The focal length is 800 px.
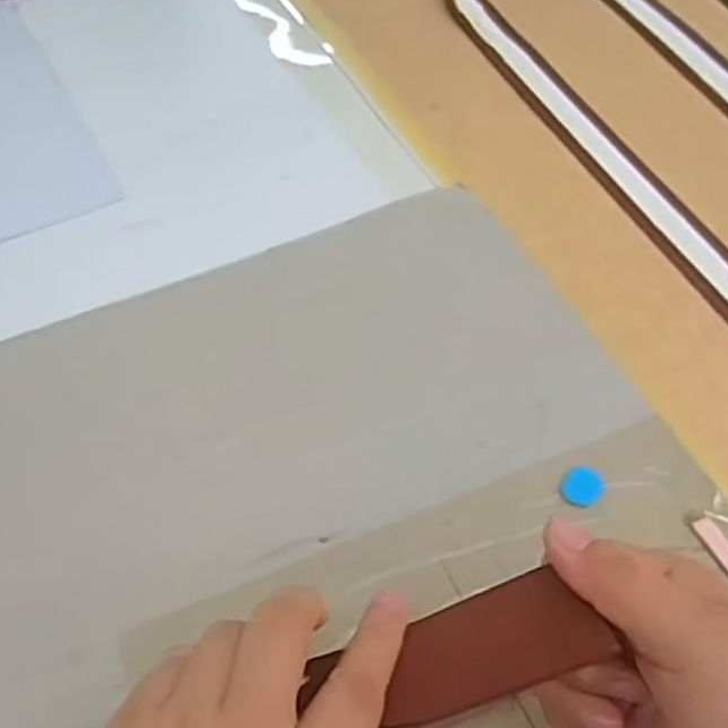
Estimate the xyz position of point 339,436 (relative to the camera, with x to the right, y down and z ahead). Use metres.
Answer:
(-0.013, 0.036, 0.402)

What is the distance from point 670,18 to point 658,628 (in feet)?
1.73

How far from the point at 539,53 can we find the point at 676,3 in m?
0.14

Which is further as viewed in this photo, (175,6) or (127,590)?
(175,6)

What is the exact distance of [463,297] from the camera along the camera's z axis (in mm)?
442

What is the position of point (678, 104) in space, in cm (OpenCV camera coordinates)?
(21.5, -17.8, 57.2)

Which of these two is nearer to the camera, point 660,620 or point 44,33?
point 660,620

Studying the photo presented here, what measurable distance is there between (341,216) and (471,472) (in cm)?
18.7

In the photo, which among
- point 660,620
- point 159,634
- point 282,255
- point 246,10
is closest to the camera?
point 660,620

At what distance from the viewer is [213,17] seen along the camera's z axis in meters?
0.61

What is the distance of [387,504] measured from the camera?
37.9cm

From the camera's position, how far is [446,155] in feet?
1.77

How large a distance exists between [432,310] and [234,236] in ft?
0.45

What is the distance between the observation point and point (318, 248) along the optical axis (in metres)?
0.47

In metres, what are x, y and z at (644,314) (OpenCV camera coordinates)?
(0.154, -0.027, 0.456)

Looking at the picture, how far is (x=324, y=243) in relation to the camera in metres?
0.47

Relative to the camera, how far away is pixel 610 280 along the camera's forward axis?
47.3cm

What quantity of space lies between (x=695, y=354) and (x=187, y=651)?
309 millimetres

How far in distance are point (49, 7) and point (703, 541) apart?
1.958 feet

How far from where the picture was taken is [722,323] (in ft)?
1.47

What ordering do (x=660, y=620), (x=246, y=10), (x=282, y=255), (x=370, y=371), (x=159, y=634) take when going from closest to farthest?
1. (x=660, y=620)
2. (x=159, y=634)
3. (x=370, y=371)
4. (x=282, y=255)
5. (x=246, y=10)

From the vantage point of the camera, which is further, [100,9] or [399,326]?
[100,9]

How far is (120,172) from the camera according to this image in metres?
0.52
